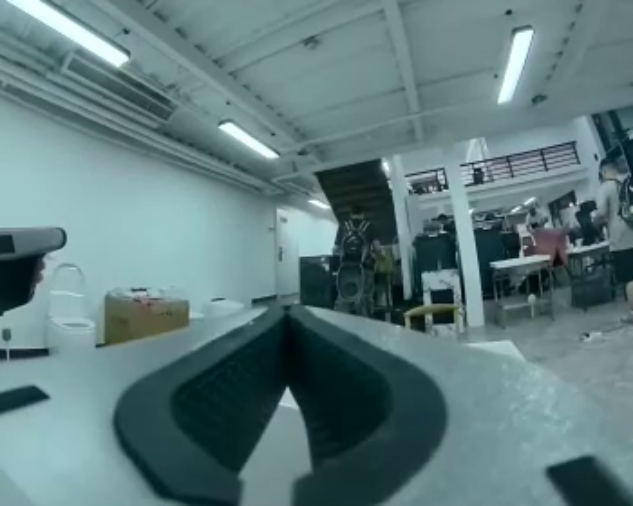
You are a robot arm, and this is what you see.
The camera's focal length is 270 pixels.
Input: Determine the additional camera distance of pixel column 190, row 281 over pixel column 481, row 15. Answer in metres.
Output: By about 2.29 m.
Input: Which of these two is further from the camera: pixel column 286, row 295, pixel column 169, row 248?
Output: Pixel column 286, row 295 is the farther one.
Input: what is distance between pixel column 270, row 33 and pixel column 384, row 17
Answer in metres.
Output: The distance is about 0.98 m.
Input: Ranking pixel column 519, row 111 and pixel column 384, row 17 by distance from the camera, which comes out farther?
Output: That would be pixel column 519, row 111.
Input: What depth does the camera see pixel column 270, row 33 at, in metres?
Output: Around 1.74 m.
